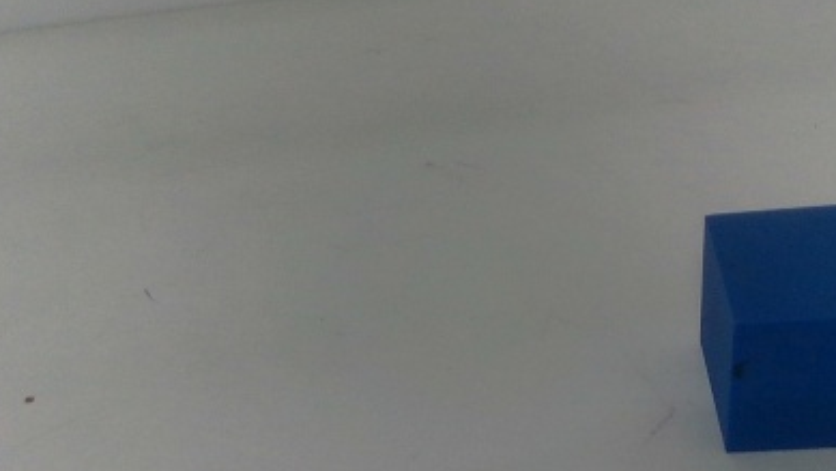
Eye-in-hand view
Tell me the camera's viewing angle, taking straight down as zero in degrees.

55

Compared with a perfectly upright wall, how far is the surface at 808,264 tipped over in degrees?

87

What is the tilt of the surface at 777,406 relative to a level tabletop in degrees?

90

